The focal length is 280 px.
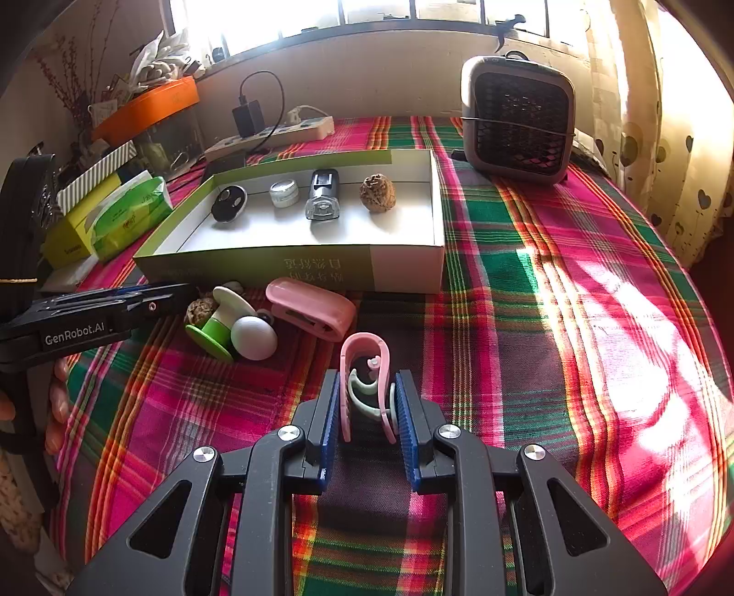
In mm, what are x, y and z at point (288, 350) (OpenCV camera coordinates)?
(-42, 23, 149)

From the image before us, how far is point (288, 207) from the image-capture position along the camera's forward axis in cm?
24.7

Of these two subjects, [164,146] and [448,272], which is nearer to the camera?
[448,272]

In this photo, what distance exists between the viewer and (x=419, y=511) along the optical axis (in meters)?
0.090

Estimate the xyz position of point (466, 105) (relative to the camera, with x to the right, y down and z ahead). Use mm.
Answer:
(100, -199, 212)

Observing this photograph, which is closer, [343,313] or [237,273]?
[343,313]

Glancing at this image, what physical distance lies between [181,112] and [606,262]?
773 mm

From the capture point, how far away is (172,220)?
218 mm

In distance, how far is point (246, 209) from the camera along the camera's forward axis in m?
0.261

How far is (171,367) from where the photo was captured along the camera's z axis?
0.491ft

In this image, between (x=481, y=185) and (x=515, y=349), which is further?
(x=481, y=185)

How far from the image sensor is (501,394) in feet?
0.388

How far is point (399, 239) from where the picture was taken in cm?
19.6

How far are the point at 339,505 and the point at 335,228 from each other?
0.187 meters

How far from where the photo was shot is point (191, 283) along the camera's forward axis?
189 millimetres

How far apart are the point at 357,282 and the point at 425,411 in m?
0.091

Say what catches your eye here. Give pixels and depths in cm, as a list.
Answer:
- plaid cloth [551, 321]: 13.8 cm
- pink case [312, 310]: 13.8 cm
- green-and-white massager [230, 326]: 14.1 cm
- pink clip [365, 367]: 12.8 cm
- grey fan heater [519, 119]: 19.3 cm
- green-rimmed white box [404, 271]: 15.0 cm

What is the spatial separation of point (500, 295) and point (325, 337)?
0.104 meters
